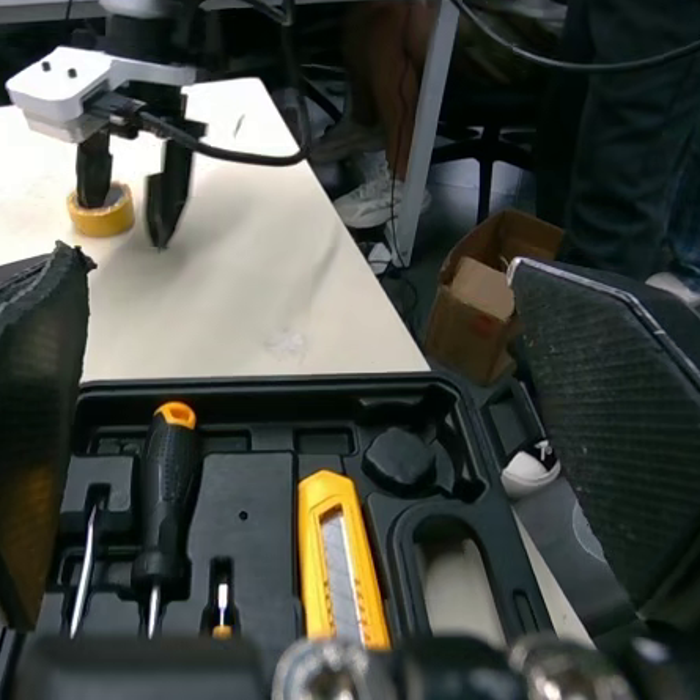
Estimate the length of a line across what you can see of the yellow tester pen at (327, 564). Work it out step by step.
Real size ~ 2.8 cm
Edges: (300, 570), (370, 556)
Apparent size = sqrt((370 - 300)**2 + (570 - 556)**2) = 71 px
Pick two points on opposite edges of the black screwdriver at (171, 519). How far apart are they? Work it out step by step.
Real size ~ 2.0 cm
Edges: (142, 517), (189, 521)
Apparent size = sqrt((189 - 142)**2 + (521 - 517)**2) = 47 px
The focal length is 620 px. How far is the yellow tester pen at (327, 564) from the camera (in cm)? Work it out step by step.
Distance from the camera = focal length * real size / apparent size = 620 * 2.8 / 71 = 24.5 cm
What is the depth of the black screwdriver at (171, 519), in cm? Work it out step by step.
Distance from the camera = focal length * real size / apparent size = 620 * 2.0 / 47 = 26.4 cm
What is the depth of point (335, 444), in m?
0.296
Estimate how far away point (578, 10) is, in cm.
90.1
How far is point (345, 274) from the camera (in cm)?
43.3
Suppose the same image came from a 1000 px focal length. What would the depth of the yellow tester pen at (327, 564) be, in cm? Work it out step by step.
Distance from the camera = focal length * real size / apparent size = 1000 * 2.8 / 71 = 39.4 cm
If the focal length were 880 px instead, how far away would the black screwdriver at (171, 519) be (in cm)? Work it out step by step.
Distance from the camera = focal length * real size / apparent size = 880 * 2.0 / 47 = 37.4 cm
